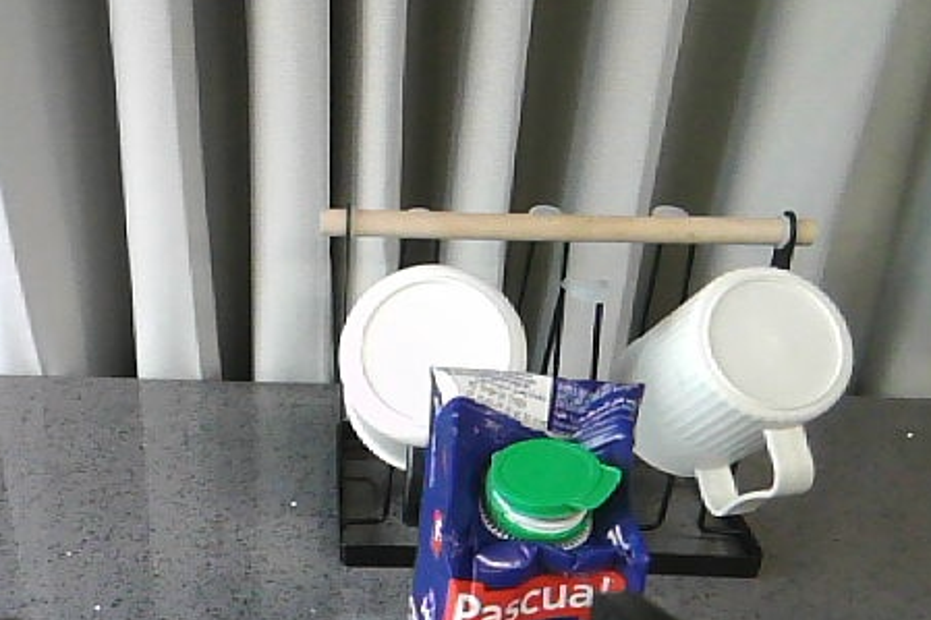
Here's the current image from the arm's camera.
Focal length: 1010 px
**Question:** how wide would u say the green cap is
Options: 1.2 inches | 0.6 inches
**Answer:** 1.2 inches

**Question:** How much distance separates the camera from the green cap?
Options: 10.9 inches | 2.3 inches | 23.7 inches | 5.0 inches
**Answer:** 10.9 inches

